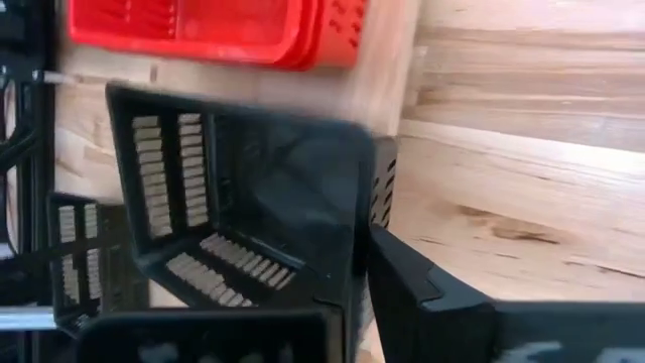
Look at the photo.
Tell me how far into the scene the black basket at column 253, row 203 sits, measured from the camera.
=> 8 inches
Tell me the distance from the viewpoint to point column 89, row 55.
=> 15 inches
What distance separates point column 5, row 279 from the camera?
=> 18 inches
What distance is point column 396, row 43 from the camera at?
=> 6 inches
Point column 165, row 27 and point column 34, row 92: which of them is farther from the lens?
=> point column 34, row 92
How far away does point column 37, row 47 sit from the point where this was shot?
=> 16 inches
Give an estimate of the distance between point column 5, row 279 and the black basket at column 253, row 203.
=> 20 inches
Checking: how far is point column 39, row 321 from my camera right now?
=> 17 inches
